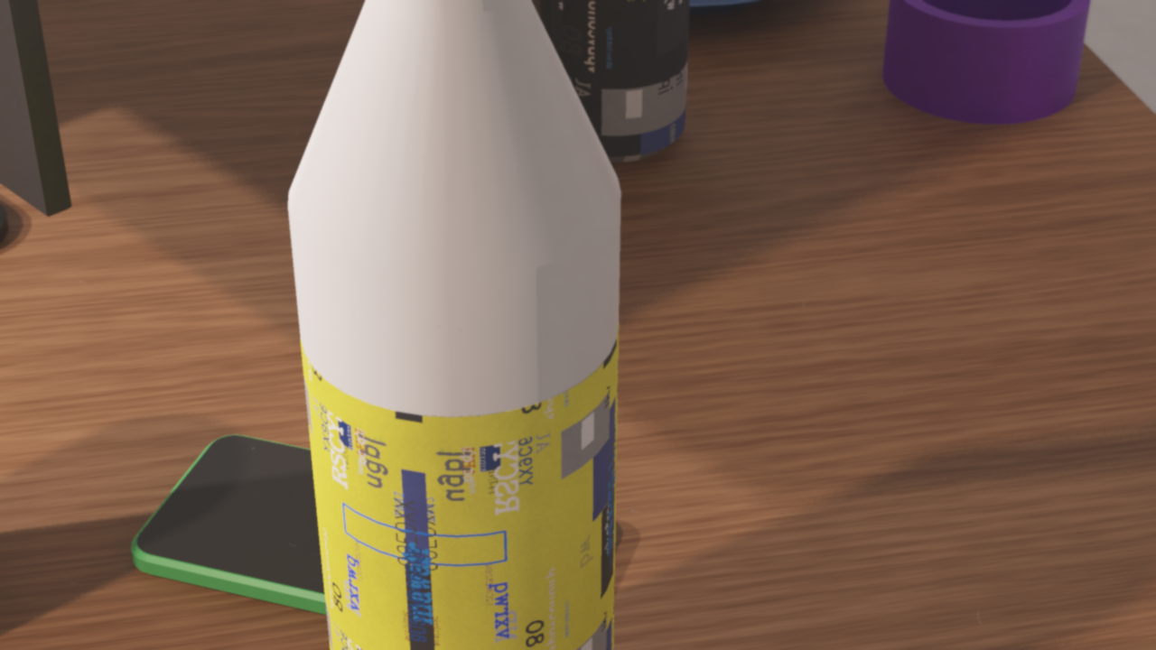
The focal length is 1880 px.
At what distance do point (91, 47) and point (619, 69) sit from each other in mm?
289

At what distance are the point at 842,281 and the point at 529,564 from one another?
0.330m

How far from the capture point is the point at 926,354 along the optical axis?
2.318ft

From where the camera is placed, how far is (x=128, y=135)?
850mm

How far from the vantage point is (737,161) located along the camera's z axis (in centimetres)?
83.2

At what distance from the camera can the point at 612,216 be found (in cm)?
42.3

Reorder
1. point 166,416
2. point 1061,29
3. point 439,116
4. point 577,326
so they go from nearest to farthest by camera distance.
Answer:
1. point 439,116
2. point 577,326
3. point 166,416
4. point 1061,29

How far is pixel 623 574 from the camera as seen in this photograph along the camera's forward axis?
0.602 meters

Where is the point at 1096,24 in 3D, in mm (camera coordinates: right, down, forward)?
(862, -499, 3132)

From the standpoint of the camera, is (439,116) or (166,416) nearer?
(439,116)

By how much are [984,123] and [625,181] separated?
174 millimetres

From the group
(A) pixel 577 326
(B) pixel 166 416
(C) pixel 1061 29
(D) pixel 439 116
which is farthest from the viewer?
(C) pixel 1061 29

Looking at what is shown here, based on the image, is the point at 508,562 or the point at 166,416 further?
the point at 166,416

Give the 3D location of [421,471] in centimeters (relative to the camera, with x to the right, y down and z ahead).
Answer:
(-3.6, 3.4, 43.0)

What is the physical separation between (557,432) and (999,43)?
473mm

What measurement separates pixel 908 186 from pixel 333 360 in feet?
1.443

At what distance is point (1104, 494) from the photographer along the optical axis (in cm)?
63.7

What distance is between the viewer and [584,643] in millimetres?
479

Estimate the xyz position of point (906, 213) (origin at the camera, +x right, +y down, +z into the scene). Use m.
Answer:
(0.138, -0.047, 0.794)

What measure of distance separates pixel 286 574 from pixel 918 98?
0.417m

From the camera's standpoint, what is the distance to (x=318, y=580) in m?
0.587

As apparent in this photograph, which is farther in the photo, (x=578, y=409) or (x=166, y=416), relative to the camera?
(x=166, y=416)

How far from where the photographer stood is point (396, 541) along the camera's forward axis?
0.444 metres
